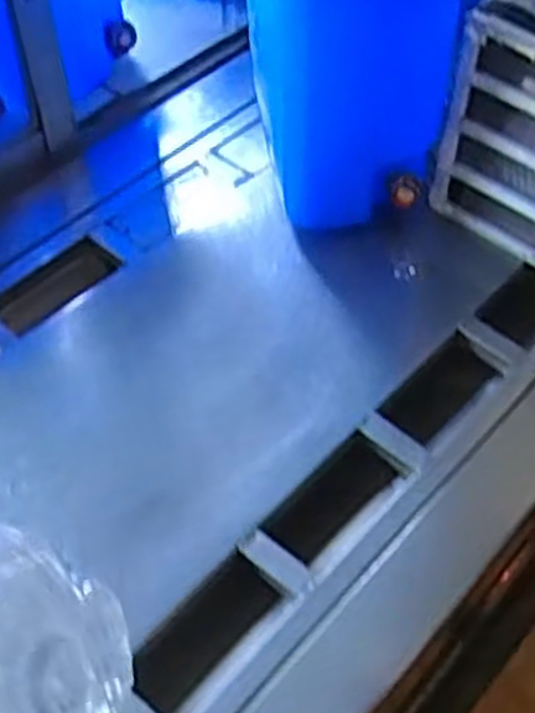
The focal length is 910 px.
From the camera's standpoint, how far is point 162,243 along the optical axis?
112.1cm

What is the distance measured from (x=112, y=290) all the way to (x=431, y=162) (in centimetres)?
41.2

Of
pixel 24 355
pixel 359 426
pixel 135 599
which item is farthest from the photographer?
pixel 24 355

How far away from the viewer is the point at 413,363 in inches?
39.25

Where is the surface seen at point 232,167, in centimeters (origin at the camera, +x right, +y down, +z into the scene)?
(-4.2, -24.2, 118.4)

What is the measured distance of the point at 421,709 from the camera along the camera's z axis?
4.664 feet

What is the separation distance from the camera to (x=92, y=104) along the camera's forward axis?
1.257m

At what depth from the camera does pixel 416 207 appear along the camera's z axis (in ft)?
3.746

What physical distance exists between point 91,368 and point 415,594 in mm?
420

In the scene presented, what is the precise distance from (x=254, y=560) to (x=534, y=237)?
0.513m

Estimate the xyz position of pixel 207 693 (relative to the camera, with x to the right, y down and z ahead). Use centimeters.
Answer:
(-4.9, 28.8, 77.6)

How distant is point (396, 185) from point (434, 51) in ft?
0.592

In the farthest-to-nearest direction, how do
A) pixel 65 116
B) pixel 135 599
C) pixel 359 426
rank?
1. pixel 65 116
2. pixel 359 426
3. pixel 135 599

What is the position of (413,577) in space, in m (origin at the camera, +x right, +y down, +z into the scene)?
(0.138, 0.209, 0.841)

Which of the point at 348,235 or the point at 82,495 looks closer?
the point at 82,495

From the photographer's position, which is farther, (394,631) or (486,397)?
(486,397)

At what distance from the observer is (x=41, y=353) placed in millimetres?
1017

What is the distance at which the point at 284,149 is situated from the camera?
1.034 m

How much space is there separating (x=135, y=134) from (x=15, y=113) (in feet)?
0.510

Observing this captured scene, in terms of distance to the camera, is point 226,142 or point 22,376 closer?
point 22,376

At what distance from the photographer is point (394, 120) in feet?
3.277

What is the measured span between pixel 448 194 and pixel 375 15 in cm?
28.1

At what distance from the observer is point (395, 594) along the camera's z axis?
0.833 metres
